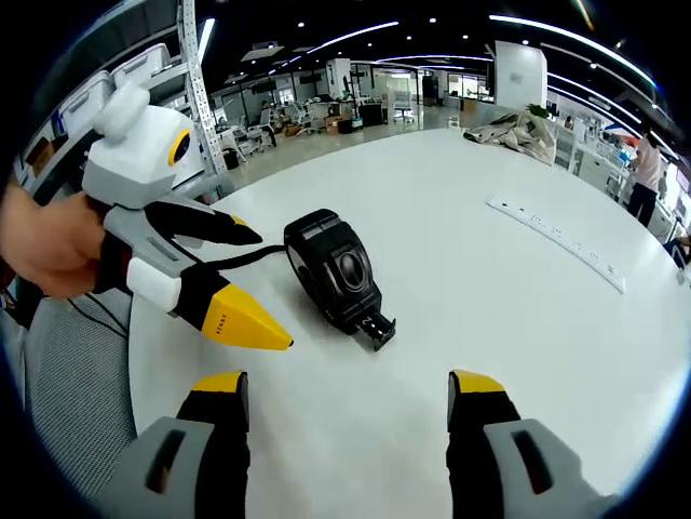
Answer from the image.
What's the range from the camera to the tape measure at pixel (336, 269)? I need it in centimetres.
15.7

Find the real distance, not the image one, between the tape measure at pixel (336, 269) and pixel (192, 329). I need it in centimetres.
19.2

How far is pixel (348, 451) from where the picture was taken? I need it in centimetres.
12.2

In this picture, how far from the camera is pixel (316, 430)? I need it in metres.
0.135

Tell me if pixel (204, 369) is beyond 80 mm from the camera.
Yep

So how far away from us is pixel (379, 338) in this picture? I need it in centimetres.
17.0

